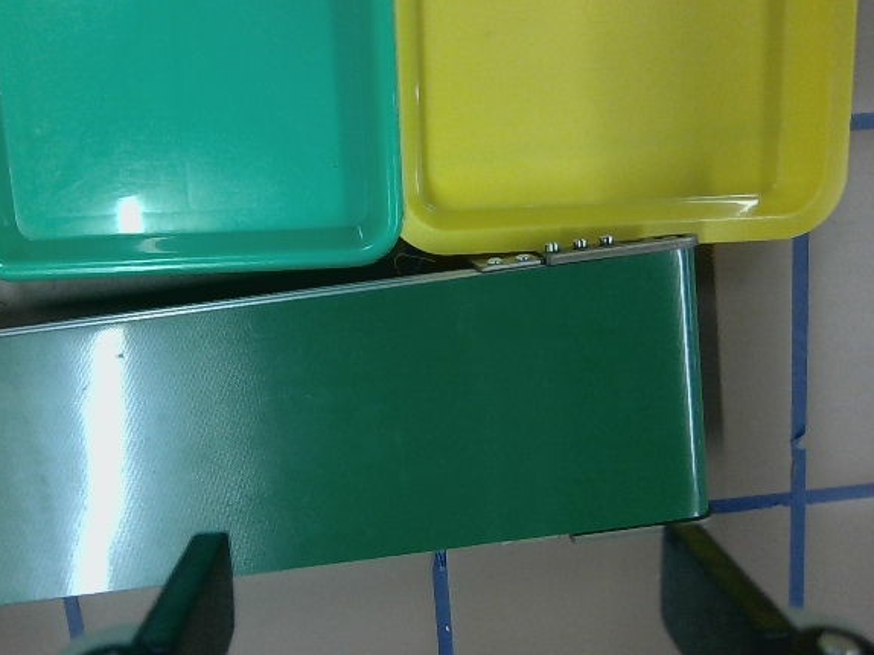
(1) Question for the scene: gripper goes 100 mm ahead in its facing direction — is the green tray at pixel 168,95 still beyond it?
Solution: Yep
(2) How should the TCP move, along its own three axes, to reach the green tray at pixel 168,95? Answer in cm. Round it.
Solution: It's 14 cm left, 14 cm up and 27 cm forward in the gripper's frame.
